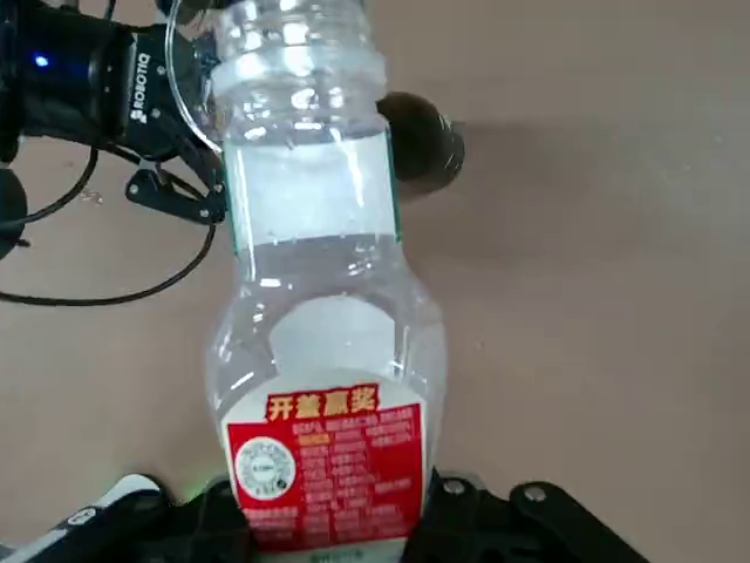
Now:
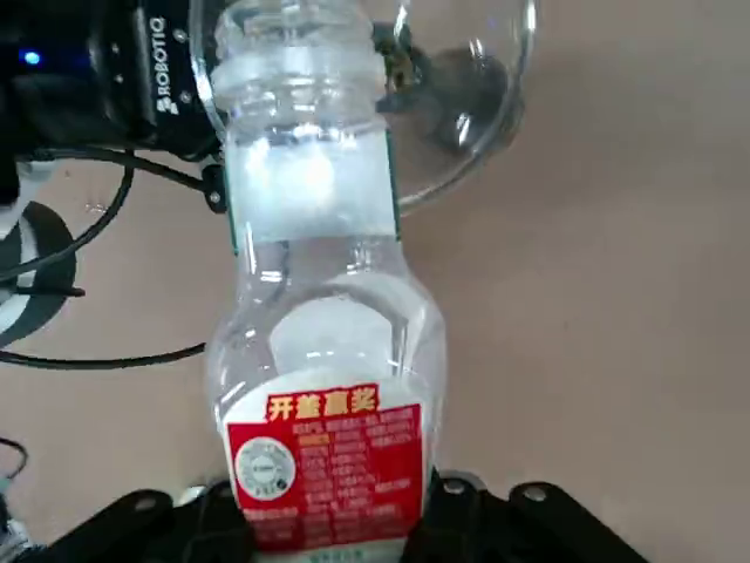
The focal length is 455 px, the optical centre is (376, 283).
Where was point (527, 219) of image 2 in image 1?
[459, 248]
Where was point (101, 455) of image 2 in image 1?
[45, 436]
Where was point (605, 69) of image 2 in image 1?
[530, 131]
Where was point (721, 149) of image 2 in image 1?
[616, 206]
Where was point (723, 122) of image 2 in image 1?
[618, 185]
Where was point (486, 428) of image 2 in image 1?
hidden
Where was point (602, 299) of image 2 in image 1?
[516, 325]
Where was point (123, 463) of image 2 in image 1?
[66, 446]
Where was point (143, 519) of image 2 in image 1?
on the gripper
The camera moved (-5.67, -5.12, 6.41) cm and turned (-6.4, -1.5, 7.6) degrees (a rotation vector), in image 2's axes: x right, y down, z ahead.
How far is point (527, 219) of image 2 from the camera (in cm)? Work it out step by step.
Same point in image 1: (459, 248)
Lens distortion: small
Corrected for the turn = (459, 248) rotated by (6.4, 1.5, -7.6) degrees = (464, 184)
Shift in x = 464 - 527 = -63 px
Pixels from centre = 464 - 376 = 88 px
Depth = (focal length · move right - pixels from centre · move ahead) / shift = (455 · (-5.67) - 88 · 6.41) / (-63) = (-2579.85 - 564.08) / (-63) = -3143.93 / (-63) = 49.9 cm
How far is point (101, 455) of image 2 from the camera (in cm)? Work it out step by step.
Same point in image 1: (45, 436)
Lens distortion: small
Corrected for the turn = (45, 436) rotated by (6.4, 1.5, -7.6) degrees = (92, 418)
Shift in y = 418 - 455 = -37 px
Pixels from centre = 418 - 283 = 135 px
Depth = (focal length · move down - pixels from centre · move ahead) / shift = (455 · (-5.12) - 135 · 6.41) / (-37) = (-2329.6 - 865.35) / (-37) = -3194.95 / (-37) = 86.3 cm
